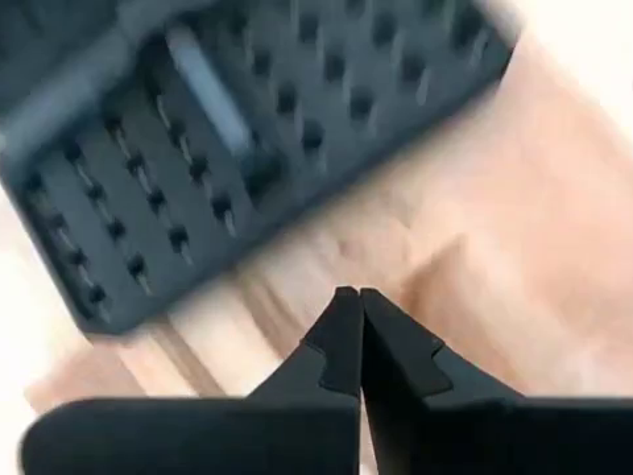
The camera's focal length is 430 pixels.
The actual distance between the surface at (112, 318) and the surface at (616, 46) is close to 18.2cm.
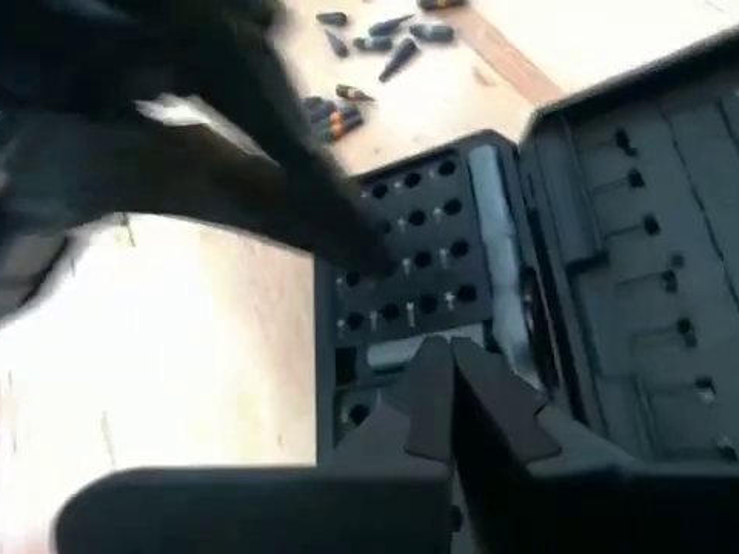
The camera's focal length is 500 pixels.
The actual distance between the surface at (345, 380) and the surface at (105, 26) is close to 10.8cm.
